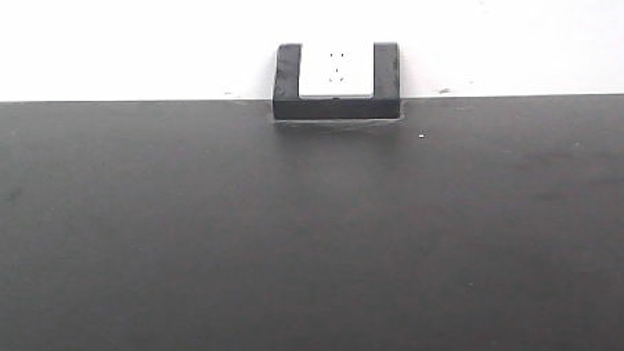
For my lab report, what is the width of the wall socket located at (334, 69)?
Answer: Approximately 3 in.
